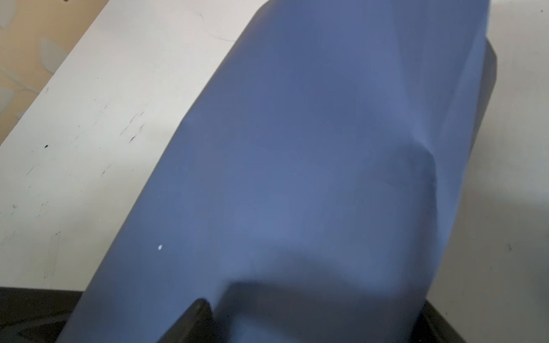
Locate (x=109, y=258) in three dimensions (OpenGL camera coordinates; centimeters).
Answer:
(-7.4, -3.6, -14.2)

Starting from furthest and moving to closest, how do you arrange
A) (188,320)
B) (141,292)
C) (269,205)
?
(141,292)
(269,205)
(188,320)

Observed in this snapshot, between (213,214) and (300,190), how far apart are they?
0.04 m

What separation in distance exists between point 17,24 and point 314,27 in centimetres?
64.8

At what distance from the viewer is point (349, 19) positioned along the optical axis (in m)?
0.11

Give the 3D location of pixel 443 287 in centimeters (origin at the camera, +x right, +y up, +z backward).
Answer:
(8.4, -5.4, -13.1)

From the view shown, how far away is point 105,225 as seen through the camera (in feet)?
0.94

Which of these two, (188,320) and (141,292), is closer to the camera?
(188,320)

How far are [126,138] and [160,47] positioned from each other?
134mm

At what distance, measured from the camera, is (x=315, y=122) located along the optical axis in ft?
0.35

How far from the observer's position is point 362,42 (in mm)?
102

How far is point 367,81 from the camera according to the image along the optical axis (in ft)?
0.32

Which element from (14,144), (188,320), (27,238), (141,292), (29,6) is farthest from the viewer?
(29,6)

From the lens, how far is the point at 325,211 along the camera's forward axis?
0.306 feet

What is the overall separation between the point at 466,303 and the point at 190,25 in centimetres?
39.9

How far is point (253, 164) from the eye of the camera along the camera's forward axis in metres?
0.12

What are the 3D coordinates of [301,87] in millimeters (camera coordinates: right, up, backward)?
(12, 33, -114)

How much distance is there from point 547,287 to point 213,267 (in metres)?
0.14

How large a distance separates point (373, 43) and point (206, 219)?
0.303 feet

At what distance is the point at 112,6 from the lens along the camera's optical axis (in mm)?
549

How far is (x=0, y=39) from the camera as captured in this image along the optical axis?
1.734ft

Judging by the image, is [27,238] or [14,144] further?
[14,144]

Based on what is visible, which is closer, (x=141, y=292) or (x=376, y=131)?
(x=376, y=131)
